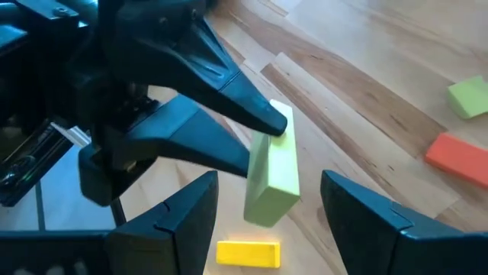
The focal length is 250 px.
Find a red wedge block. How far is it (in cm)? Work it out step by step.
Location: (456, 156)
Edge pixels: (455, 174), (468, 144)
Apparent span = sqrt((468 - 455)**2 + (174 - 144)**2) = 33 px
Physical span ~ 3.0 cm
Distance = focal length * physical span / apparent span = 250 * 3.0 / 33 = 22.7 cm
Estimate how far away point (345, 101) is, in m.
0.301
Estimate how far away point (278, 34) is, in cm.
38.9
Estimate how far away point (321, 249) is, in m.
0.257
